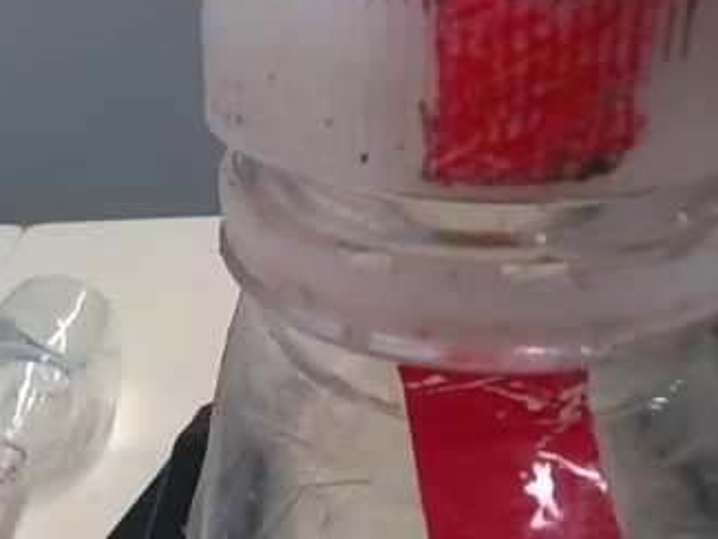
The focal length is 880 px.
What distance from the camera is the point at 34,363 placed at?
390 mm

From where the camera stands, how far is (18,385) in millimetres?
385

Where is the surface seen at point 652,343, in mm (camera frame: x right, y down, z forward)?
(21, 5, 61)

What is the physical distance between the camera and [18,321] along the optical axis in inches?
15.87

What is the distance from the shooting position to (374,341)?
61 mm

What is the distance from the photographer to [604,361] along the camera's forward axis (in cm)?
6.0

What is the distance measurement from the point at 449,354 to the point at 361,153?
0.58 inches

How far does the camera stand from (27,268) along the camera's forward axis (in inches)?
22.72

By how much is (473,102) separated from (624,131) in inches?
0.41

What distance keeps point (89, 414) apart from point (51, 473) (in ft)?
0.110

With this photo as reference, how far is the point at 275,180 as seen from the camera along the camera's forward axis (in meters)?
0.062

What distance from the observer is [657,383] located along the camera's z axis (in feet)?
0.205

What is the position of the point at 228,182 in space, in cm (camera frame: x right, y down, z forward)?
(-1.0, -0.6, 6.6)

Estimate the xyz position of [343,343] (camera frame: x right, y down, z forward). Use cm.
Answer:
(-0.1, 0.5, 6.2)

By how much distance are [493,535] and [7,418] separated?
0.366 meters

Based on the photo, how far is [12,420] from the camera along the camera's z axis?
1.249 feet

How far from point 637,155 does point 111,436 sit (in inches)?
16.05
